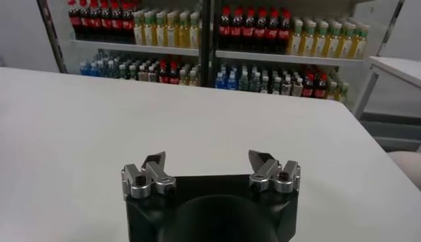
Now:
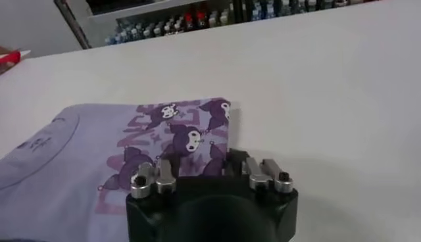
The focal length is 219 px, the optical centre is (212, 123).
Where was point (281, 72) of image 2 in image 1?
[195, 130]
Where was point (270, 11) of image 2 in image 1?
[232, 77]
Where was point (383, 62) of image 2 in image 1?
[262, 138]
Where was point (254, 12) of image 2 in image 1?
[219, 73]
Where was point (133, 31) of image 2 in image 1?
[110, 62]
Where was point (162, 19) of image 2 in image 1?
[139, 58]
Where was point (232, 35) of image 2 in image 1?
[176, 93]
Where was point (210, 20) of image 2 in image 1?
[181, 71]
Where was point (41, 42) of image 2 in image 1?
[14, 46]
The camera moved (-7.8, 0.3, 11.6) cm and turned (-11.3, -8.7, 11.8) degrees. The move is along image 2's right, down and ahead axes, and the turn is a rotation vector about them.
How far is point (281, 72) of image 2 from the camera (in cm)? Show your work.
In image 1: (195, 130)
Lens distortion: small
Without the rotation = (195, 130) rotated by (11.3, 8.7, -11.8) degrees = (226, 87)
Shift in x = 226 - 281 = -55 px
Pixels from centre = 226 - 212 = 14 px
Depth = (focal length * move right - pixels from centre * move ahead) / shift = (219 * (-7.8) - 14 * 11.6) / (-55) = (-1708.2 - 162.4) / (-55) = -1870.6 / (-55) = 34.0 cm
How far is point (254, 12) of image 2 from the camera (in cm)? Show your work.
In image 1: (219, 73)
Lens distortion: small
Without the rotation = (219, 73) rotated by (11.3, 8.7, -11.8) degrees = (238, 20)
Shift in x = 238 - 254 = -16 px
Pixels from centre = 238 - 212 = 26 px
Depth = (focal length * move right - pixels from centre * move ahead) / shift = (219 * (-7.8) - 26 * 11.6) / (-16) = (-1708.2 - 301.6) / (-16) = -2009.8 / (-16) = 125.6 cm
